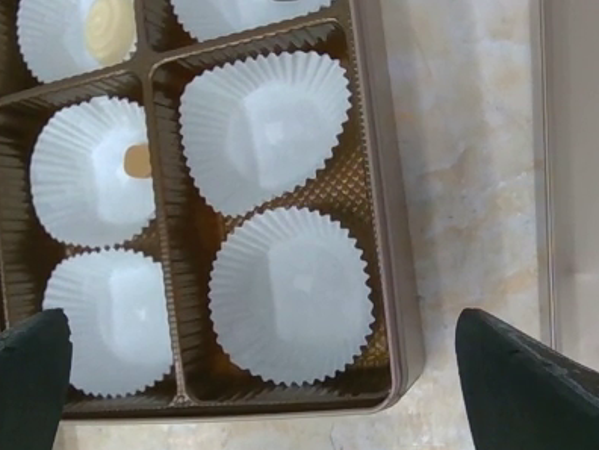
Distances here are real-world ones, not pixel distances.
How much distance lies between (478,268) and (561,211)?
1.68 inches

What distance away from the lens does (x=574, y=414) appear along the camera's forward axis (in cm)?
9.2

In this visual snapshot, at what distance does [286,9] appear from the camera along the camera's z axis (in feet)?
1.043

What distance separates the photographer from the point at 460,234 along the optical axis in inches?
11.67

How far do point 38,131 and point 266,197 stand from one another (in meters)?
0.132

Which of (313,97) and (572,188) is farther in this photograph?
(313,97)

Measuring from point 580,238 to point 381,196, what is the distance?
0.298ft

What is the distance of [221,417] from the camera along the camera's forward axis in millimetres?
272

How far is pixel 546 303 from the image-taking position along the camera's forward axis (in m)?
0.284

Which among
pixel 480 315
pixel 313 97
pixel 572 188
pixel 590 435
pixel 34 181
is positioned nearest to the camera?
pixel 590 435

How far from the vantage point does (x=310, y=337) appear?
0.303 m

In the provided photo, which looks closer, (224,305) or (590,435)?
(590,435)

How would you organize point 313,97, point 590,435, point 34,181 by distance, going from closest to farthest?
point 590,435
point 313,97
point 34,181

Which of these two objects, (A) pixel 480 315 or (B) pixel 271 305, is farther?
(B) pixel 271 305

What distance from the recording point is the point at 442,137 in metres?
0.300

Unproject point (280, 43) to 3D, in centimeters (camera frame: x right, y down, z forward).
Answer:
(-0.8, -7.9, 28.6)

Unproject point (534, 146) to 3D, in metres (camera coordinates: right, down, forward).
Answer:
(0.102, -0.034, 0.287)

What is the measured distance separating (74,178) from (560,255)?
0.245m

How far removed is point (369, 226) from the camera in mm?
286

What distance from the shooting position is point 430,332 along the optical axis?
0.300 metres

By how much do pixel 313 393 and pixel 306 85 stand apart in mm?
138

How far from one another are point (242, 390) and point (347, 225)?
0.087 m

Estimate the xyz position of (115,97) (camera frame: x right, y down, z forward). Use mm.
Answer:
(-92, -63, 323)
